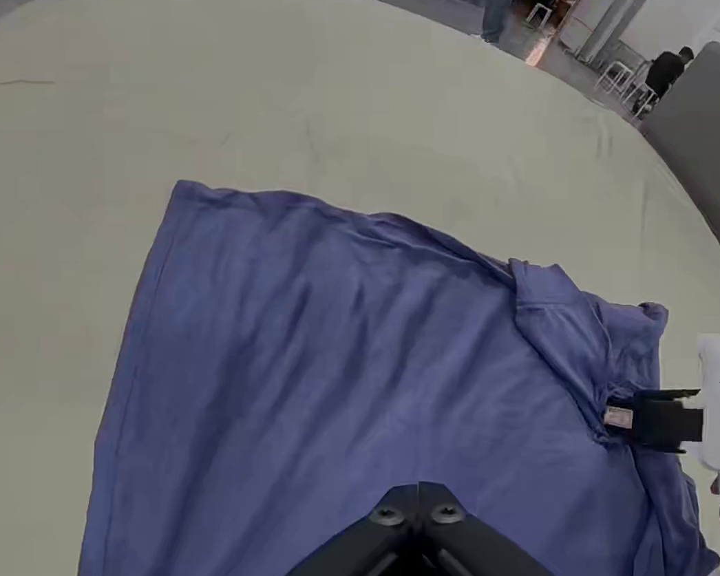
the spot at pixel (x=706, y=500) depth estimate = 290 millimetres
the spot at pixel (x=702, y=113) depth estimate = 887 millimetres
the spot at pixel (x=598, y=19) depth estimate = 4410 millimetres
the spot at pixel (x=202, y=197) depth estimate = 346 millimetres
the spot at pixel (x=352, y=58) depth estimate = 634 millimetres
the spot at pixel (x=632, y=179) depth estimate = 760 millimetres
